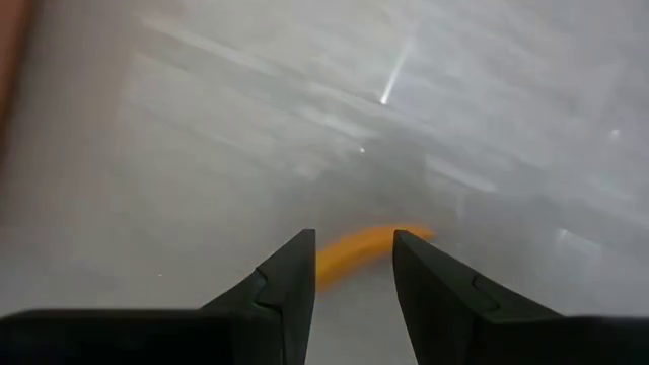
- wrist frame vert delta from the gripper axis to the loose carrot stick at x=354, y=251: 2 cm down.
